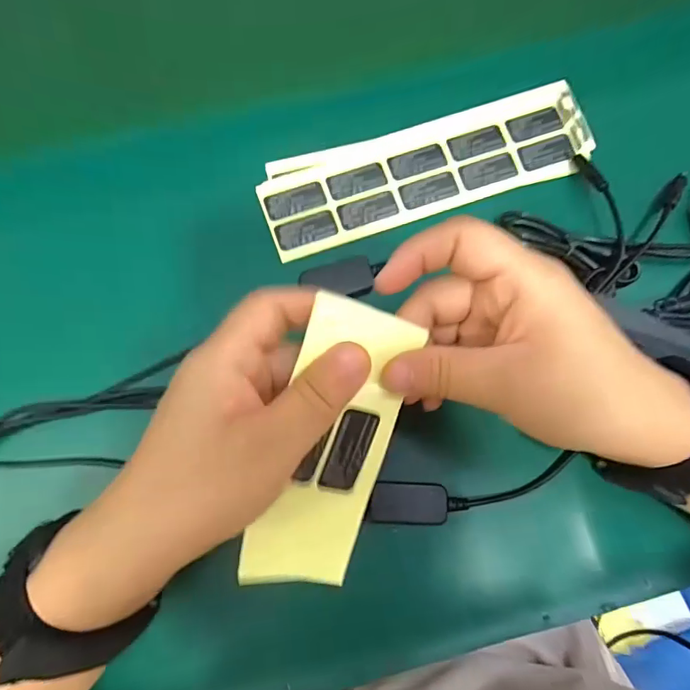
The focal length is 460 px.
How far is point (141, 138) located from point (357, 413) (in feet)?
2.408

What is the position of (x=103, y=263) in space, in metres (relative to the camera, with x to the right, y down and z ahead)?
(-0.379, -0.127, 0.716)

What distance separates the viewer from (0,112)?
0.590 meters

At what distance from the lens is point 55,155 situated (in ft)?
2.146

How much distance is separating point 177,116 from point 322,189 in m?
0.603

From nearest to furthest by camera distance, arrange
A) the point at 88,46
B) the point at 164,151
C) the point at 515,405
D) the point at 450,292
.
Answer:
the point at 515,405 < the point at 450,292 < the point at 88,46 < the point at 164,151

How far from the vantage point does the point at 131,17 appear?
0.697 meters

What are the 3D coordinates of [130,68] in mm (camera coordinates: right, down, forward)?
(-327, -419, 713)

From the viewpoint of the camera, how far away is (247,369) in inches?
6.63

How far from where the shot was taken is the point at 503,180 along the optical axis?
304 millimetres

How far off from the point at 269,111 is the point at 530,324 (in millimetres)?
782

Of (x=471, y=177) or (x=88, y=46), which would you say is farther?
(x=88, y=46)

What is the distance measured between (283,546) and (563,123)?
0.309 metres

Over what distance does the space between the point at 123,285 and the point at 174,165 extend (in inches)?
8.61

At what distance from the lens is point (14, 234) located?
60.1 centimetres

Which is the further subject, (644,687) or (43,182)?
(644,687)

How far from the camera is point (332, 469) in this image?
7.62 inches

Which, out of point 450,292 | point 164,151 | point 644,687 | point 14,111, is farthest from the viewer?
point 644,687

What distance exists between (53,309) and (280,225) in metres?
0.518

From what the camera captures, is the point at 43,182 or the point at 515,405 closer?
the point at 515,405

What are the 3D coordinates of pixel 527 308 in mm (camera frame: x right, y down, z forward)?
(66, -13, 173)

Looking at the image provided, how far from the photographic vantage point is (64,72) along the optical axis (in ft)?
2.142

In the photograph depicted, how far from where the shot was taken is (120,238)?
737 mm
